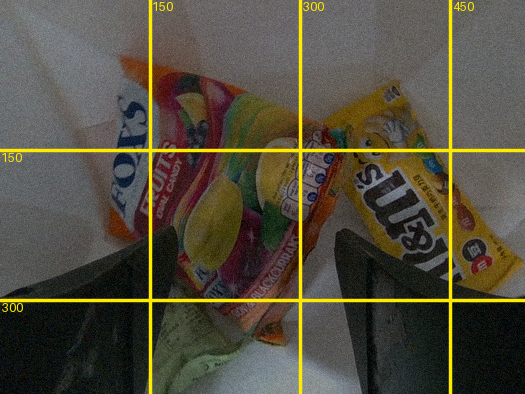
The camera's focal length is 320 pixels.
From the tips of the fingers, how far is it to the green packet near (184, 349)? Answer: The distance from the fingertips to the green packet near (184, 349) is 3.0 inches.
